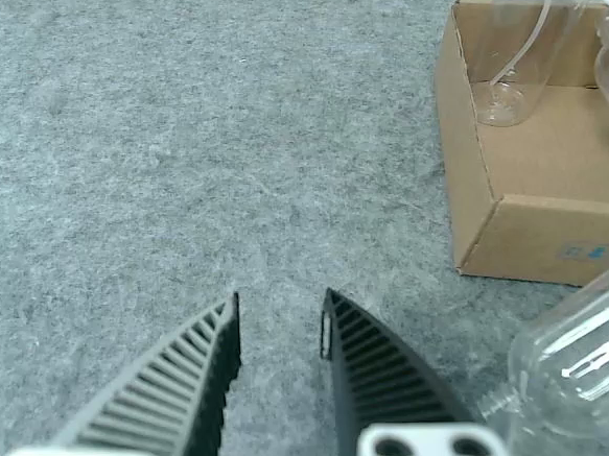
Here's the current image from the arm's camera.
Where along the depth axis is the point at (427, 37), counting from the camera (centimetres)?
33.7 cm
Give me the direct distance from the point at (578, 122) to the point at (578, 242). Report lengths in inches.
5.1 in
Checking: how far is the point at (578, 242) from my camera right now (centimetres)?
20.3 cm
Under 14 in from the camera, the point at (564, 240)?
Yes
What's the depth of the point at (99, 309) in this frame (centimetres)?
21.9 cm
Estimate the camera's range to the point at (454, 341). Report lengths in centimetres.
21.2 cm
